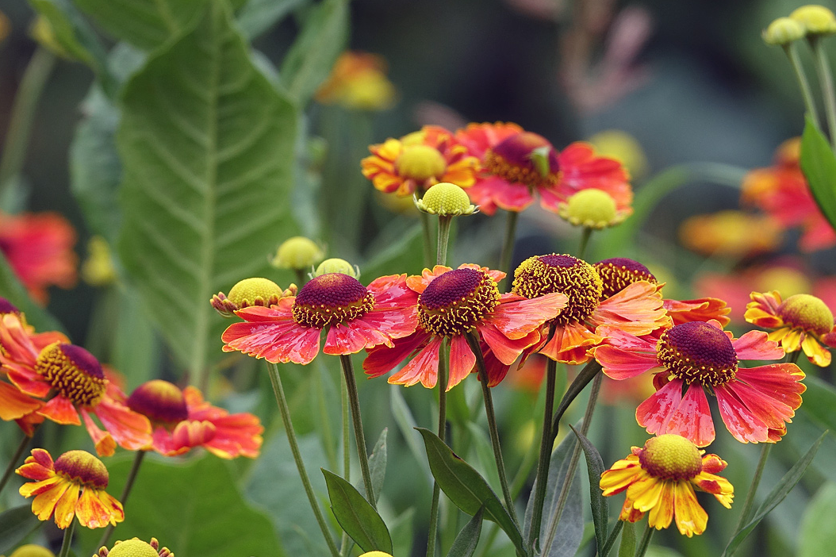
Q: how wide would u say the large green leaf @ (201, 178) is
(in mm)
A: 65 millimeters
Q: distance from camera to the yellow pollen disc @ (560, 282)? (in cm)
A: 38.3 centimeters
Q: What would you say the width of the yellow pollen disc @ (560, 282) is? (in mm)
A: 23 millimeters
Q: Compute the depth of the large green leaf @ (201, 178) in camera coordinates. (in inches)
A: 24.1 inches
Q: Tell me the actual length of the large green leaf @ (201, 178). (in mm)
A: 148 millimeters
